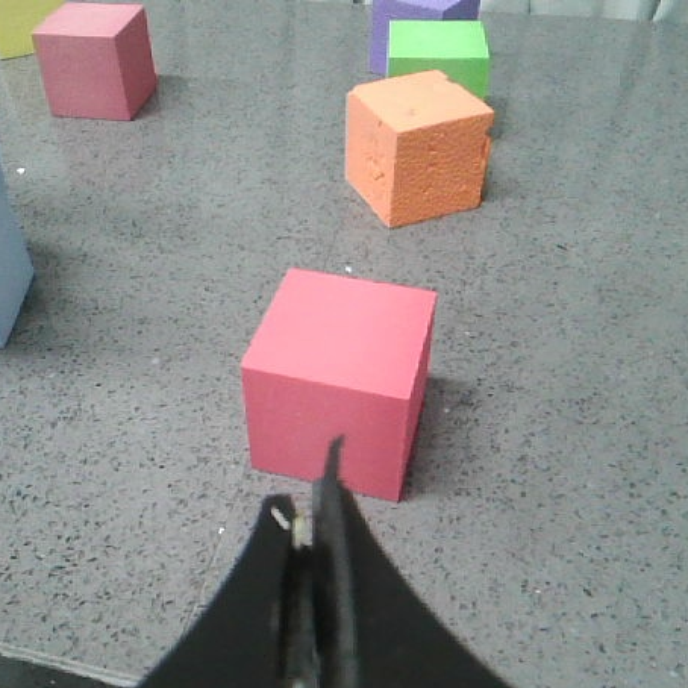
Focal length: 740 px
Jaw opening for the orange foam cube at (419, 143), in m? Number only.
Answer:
0.08
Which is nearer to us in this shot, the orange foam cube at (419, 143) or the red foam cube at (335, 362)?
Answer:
red foam cube
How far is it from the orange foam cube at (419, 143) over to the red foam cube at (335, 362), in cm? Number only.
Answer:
18
